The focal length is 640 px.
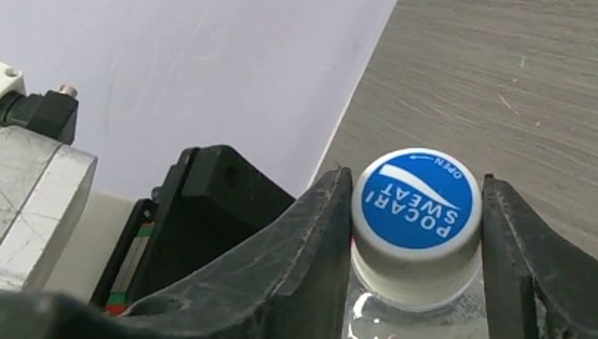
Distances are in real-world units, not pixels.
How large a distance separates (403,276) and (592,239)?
32.8cm

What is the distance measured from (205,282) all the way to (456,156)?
494mm

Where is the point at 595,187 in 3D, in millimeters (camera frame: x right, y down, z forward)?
(208, 14, 423)

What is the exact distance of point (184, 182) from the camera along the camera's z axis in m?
0.23

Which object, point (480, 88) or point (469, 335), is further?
point (480, 88)

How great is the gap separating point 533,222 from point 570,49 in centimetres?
42.7

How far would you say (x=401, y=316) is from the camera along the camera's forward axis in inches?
6.67

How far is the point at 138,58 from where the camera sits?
722 millimetres

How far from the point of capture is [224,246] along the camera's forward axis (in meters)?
0.24

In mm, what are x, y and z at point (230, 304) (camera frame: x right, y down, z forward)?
(-8, 16, 81)

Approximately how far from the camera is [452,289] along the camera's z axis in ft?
0.47

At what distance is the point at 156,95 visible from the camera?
29.16 inches

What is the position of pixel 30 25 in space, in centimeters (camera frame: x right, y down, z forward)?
(-25.7, -14.3, 67.9)

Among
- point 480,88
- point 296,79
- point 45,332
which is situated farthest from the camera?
point 296,79

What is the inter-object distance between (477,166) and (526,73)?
90 mm

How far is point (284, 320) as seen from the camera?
85 mm

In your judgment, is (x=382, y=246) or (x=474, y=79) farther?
(x=474, y=79)

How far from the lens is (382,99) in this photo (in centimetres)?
69.5

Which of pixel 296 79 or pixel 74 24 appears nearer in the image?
pixel 74 24

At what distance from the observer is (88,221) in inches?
8.51

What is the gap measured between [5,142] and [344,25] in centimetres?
65.4

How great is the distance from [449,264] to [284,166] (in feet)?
2.26

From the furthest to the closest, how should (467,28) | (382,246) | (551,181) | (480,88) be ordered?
(467,28), (480,88), (551,181), (382,246)
